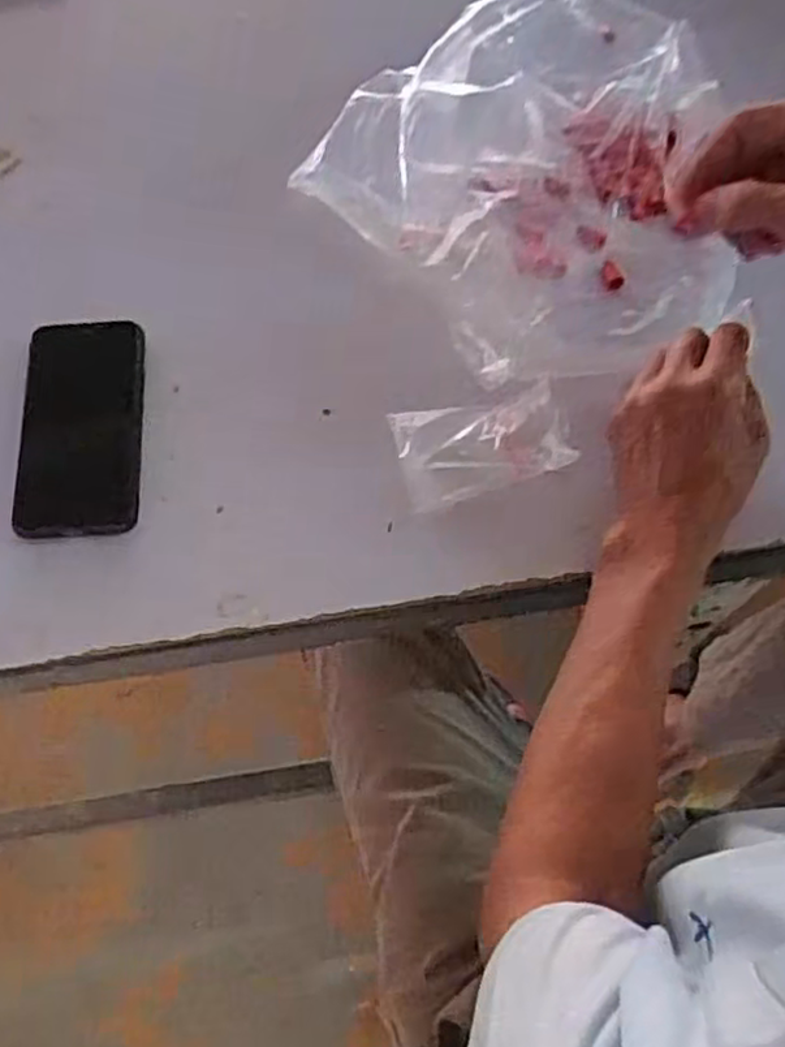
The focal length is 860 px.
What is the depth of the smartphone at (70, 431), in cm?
55.0
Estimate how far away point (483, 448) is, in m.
0.524
